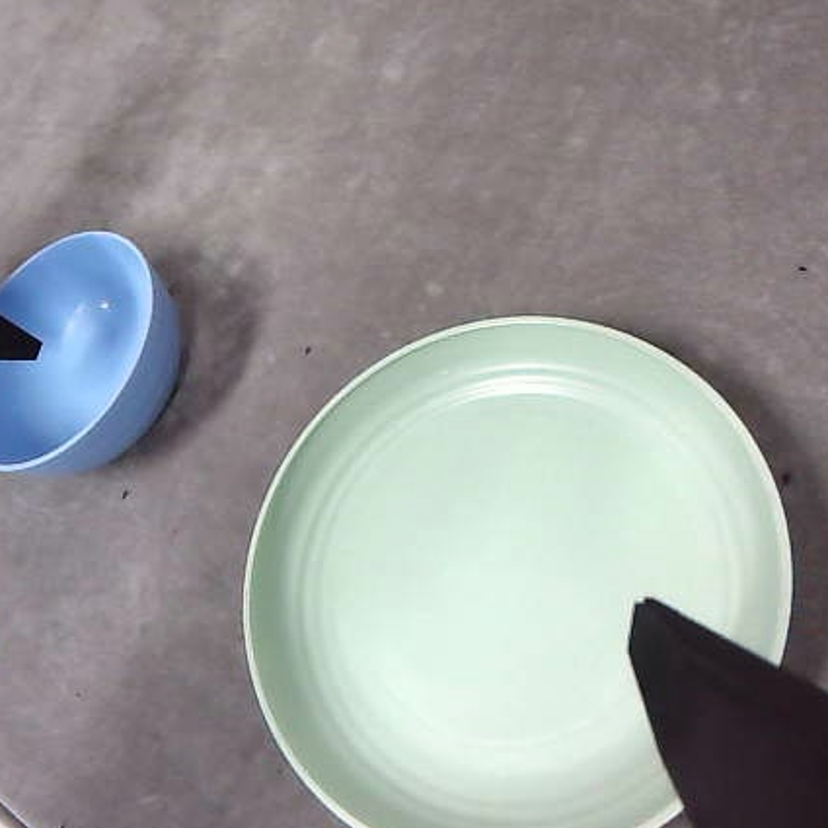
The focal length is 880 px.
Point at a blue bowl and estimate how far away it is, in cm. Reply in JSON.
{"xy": [61, 412], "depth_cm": 48.7}
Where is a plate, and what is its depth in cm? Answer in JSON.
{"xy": [519, 478], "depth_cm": 34.5}
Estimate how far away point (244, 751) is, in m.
0.361
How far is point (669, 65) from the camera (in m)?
0.393
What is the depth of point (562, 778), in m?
0.297
